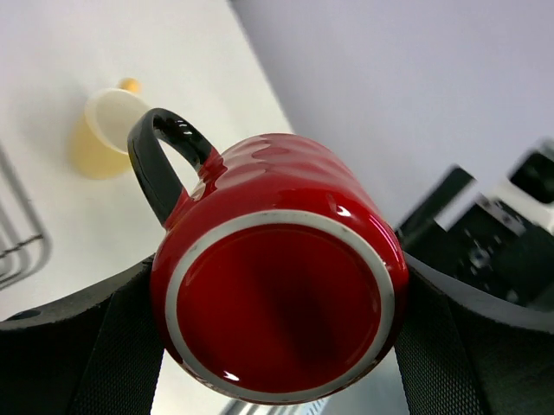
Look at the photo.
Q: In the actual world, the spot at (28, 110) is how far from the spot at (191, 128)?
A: Around 34.6 centimeters.
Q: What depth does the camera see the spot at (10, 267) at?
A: Around 33.2 centimeters.
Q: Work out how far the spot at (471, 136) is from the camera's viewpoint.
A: Around 68.4 centimeters.
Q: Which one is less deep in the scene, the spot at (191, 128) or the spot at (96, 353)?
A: The spot at (96, 353).
